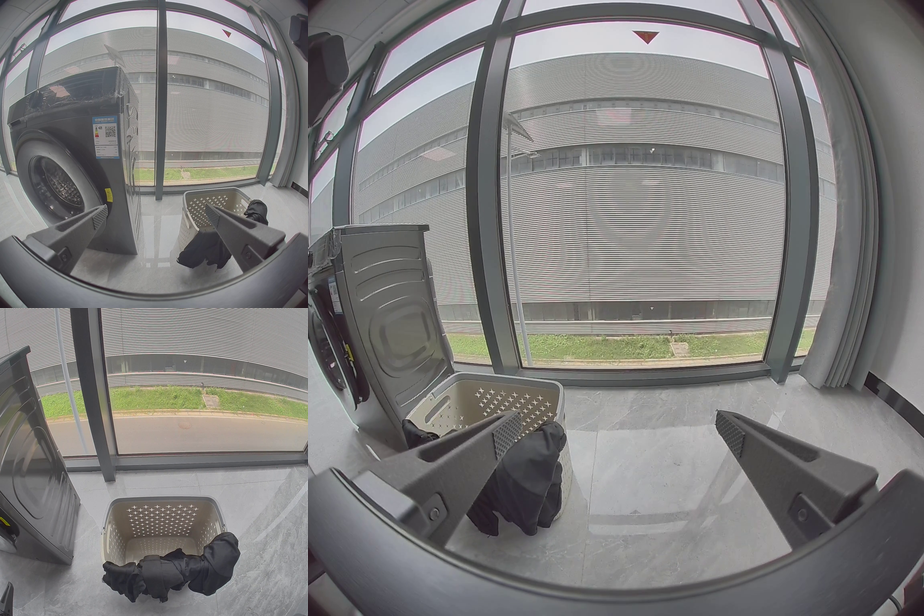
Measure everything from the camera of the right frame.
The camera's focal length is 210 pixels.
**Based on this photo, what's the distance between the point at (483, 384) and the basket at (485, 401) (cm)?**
6.8 centimetres

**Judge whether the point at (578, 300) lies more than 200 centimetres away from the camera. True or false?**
false

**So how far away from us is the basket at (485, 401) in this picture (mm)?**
554 millimetres

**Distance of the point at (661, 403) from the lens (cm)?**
90.2 centimetres

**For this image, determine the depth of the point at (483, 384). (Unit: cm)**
53.8 centimetres

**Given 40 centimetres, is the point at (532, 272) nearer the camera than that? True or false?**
false

